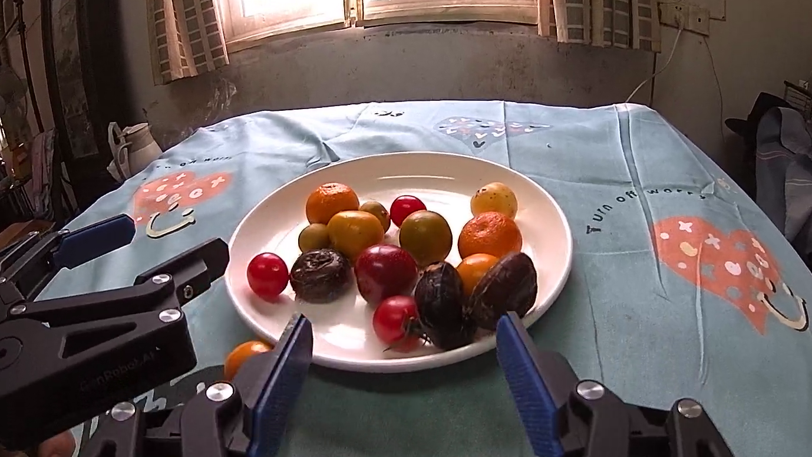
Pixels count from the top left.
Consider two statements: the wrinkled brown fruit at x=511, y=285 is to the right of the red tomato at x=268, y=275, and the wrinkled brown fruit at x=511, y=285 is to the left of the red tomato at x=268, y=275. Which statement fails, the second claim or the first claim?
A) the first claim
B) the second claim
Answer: B
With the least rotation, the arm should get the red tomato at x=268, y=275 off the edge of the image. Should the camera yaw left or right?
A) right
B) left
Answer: A
